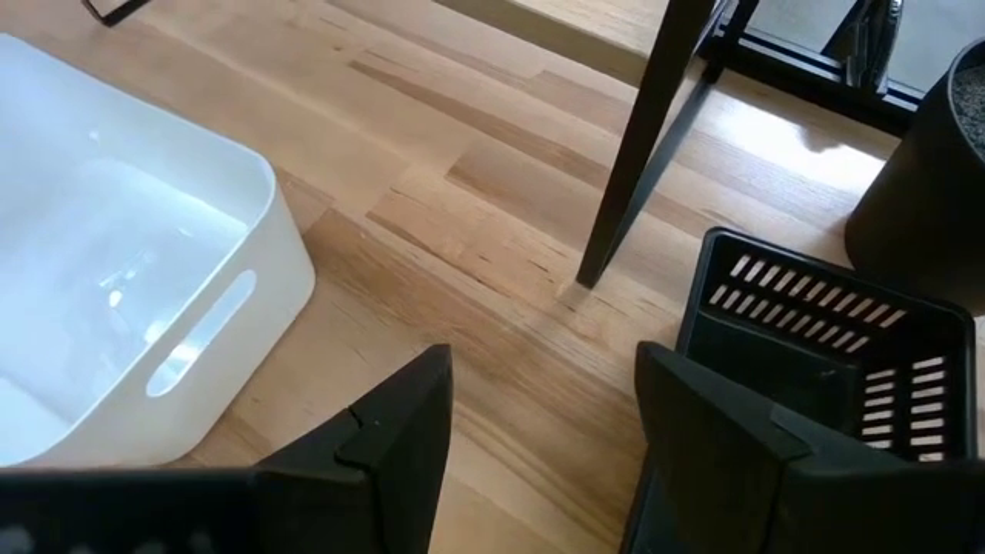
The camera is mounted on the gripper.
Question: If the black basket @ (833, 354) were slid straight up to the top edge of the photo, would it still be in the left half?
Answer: no

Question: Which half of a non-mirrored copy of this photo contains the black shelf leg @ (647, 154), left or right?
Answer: right

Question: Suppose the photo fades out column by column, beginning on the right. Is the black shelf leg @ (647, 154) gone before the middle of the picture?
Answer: yes

